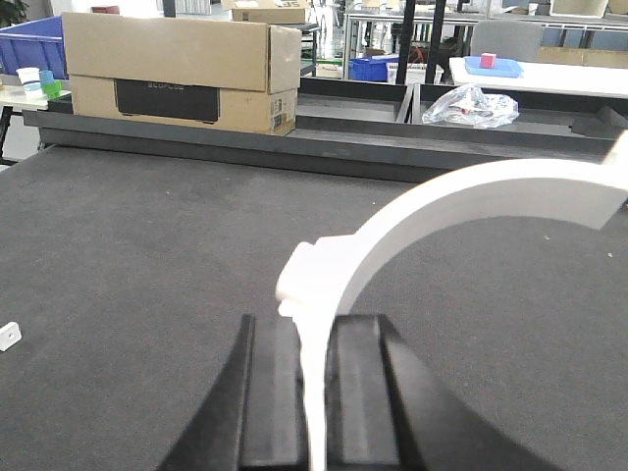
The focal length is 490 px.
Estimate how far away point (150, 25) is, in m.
1.010
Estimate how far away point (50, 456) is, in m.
0.457
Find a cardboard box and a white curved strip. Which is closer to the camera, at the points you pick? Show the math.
Cardboard box: at (169, 71), depth ≈ 104.3 cm
White curved strip: at (326, 274), depth ≈ 12.3 cm
Depths: 12.3 < 104.3
Closer: white curved strip
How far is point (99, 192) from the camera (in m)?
0.951
